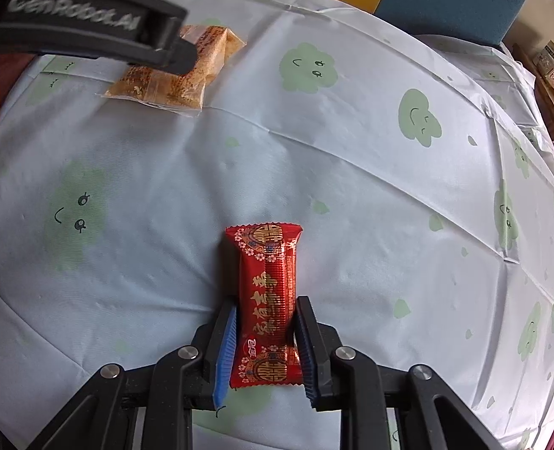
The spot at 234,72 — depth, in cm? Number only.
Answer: 15.9
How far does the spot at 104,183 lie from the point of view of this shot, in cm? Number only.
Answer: 12.2
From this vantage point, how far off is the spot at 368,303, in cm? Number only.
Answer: 13.0
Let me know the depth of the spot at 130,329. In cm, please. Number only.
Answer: 10.5
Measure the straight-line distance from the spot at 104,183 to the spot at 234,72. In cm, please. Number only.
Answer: 11.4
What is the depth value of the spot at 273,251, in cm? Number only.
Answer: 11.5
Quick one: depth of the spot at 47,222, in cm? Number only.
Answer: 10.8
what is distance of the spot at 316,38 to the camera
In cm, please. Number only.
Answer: 18.6
